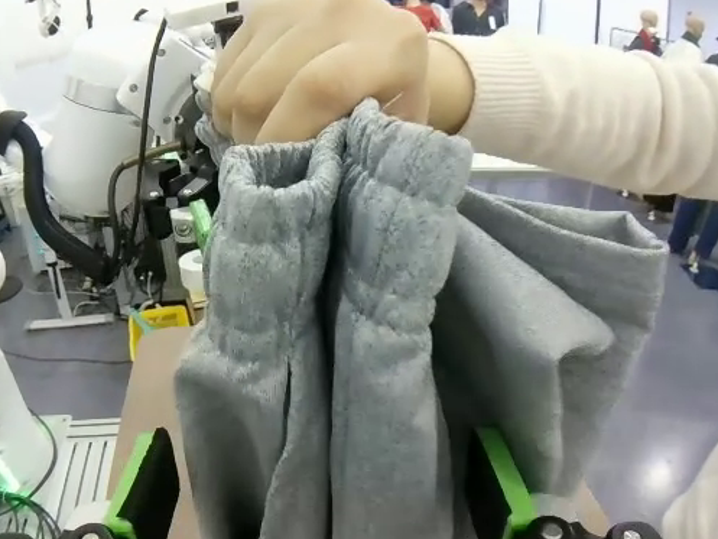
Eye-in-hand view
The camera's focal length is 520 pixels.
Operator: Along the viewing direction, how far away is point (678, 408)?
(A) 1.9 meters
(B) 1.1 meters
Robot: (A) 1.9 meters
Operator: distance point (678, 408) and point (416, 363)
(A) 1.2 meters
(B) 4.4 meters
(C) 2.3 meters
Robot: (C) 2.3 meters
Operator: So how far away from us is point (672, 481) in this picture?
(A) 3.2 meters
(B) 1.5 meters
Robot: (B) 1.5 meters
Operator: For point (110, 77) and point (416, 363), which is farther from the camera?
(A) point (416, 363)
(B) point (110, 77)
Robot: (B) point (110, 77)
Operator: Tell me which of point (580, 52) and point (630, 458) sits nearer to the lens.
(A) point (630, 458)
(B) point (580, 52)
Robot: (B) point (580, 52)
